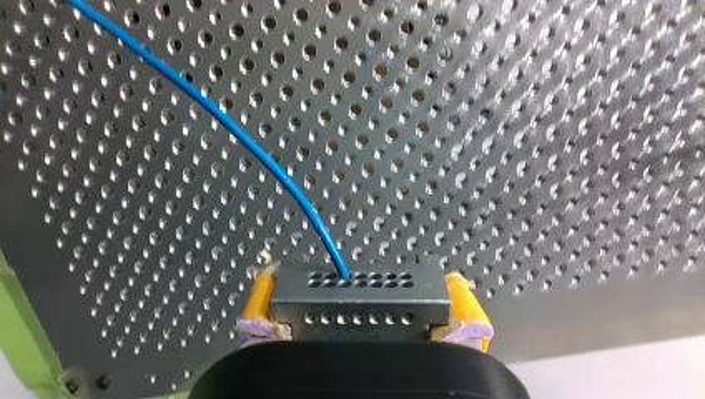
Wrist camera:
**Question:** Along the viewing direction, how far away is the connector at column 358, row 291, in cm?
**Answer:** 11.5 centimeters

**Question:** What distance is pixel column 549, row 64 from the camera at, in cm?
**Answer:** 30.8 centimeters

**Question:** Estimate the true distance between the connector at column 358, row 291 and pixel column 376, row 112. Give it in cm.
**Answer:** 22.1 centimeters

